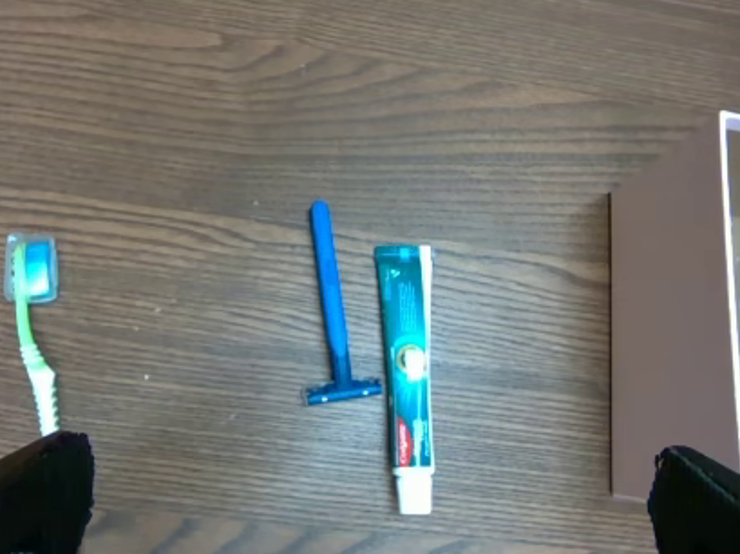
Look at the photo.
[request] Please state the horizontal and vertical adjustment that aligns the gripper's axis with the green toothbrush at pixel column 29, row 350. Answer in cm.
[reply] left by 17.3 cm and down by 10.0 cm
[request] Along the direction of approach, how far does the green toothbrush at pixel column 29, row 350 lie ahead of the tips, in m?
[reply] approximately 0.175 m
